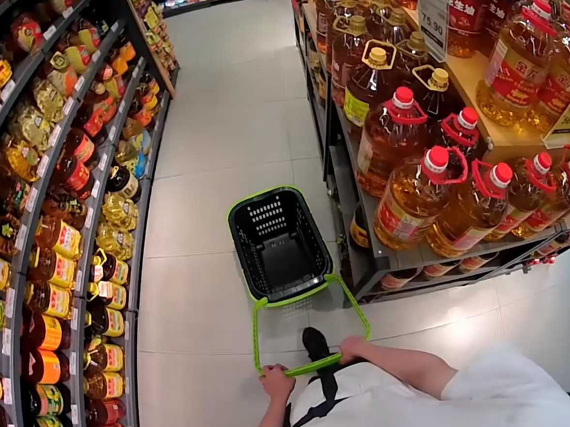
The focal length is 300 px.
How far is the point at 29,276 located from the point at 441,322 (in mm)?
2223

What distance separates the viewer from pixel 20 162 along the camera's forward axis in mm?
893

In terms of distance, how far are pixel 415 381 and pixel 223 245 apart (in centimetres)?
156.0

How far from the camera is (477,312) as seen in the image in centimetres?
152.0

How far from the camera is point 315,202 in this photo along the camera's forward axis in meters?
1.81

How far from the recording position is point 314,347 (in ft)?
4.68

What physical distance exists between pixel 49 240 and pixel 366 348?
134.4 centimetres

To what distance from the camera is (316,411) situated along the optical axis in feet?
1.52

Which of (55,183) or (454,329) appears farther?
(454,329)

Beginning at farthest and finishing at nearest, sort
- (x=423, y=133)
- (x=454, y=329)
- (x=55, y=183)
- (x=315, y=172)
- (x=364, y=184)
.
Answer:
(x=315, y=172) > (x=454, y=329) > (x=55, y=183) > (x=364, y=184) > (x=423, y=133)

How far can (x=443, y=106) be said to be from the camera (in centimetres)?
69.2

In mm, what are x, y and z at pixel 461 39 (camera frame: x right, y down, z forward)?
(538, -515, 668)

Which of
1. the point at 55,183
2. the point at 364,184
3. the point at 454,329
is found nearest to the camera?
the point at 364,184

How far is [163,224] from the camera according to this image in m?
1.89

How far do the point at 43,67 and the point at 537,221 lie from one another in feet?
6.84

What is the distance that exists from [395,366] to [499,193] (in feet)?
1.40

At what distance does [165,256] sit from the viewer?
1.79 m

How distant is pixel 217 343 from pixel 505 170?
65.62 inches

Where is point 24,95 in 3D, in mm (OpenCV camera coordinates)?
(-1224, -554, 921)

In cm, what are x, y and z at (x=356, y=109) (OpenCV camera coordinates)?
(21.9, -31.0, 84.4)

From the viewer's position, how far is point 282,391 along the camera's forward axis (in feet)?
2.12

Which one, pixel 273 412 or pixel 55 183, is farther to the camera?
pixel 55 183

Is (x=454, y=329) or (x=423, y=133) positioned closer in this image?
(x=423, y=133)
